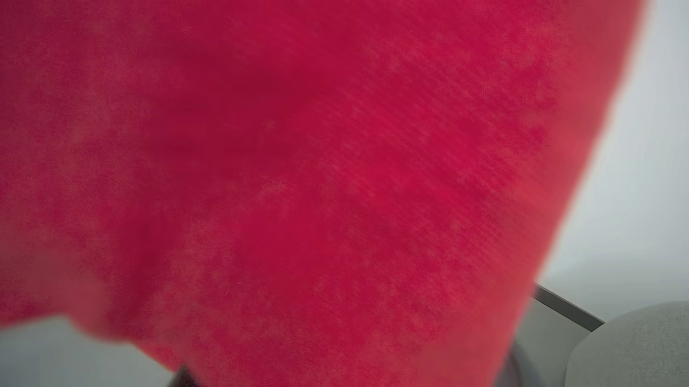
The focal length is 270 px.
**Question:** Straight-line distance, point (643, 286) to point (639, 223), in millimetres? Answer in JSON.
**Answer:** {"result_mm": 150}

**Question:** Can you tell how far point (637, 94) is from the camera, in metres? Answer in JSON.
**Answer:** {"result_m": 0.425}

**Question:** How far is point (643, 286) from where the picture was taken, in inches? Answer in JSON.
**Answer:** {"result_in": 20.9}

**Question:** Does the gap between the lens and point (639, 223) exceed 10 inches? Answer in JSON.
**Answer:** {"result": true}

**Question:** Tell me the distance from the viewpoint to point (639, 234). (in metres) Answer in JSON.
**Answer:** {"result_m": 0.503}

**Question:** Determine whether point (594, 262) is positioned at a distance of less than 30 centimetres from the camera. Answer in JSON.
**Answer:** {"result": false}

